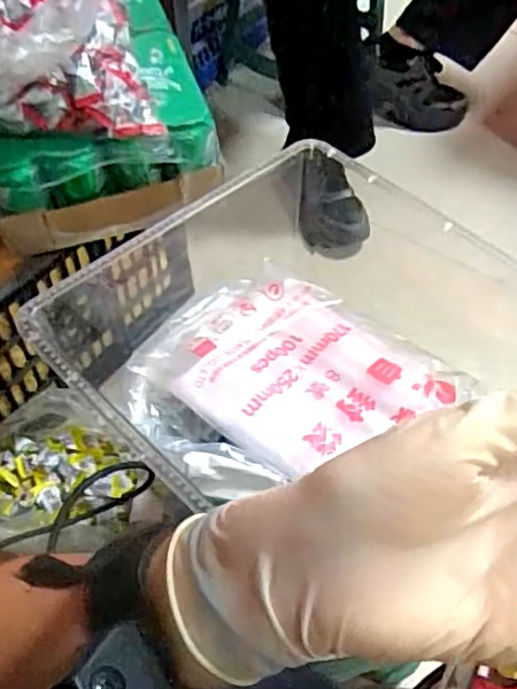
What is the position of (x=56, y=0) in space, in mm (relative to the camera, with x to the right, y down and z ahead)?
(-184, -307, 646)

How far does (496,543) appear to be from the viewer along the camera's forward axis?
20.2cm

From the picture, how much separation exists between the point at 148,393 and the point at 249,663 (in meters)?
0.334

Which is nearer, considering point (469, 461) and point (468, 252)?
point (469, 461)

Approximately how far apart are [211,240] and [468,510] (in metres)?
1.165

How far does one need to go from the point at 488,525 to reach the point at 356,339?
13.32 inches

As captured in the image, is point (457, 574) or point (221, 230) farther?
point (221, 230)

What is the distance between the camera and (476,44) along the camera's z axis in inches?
50.81

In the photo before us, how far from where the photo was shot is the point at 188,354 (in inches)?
20.40

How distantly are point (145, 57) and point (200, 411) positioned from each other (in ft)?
1.650

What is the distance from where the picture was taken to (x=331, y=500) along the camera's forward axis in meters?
0.189

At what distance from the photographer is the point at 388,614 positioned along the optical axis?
185 mm

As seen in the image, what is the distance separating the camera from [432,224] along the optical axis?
3.902 feet

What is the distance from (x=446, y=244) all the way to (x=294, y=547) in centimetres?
107.8

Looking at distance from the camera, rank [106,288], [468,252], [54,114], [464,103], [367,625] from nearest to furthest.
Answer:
[367,625], [54,114], [106,288], [468,252], [464,103]

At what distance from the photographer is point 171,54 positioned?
0.808 metres

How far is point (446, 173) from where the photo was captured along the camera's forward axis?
138.2cm

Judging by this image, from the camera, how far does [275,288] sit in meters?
0.535

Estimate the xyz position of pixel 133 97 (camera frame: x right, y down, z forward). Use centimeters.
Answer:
(-12.7, -24.8, 71.2)

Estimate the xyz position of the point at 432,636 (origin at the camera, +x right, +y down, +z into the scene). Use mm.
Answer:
(53, 89, 187)

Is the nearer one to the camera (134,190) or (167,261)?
(134,190)

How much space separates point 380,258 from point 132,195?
610 millimetres

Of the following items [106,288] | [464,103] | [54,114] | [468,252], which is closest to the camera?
[54,114]
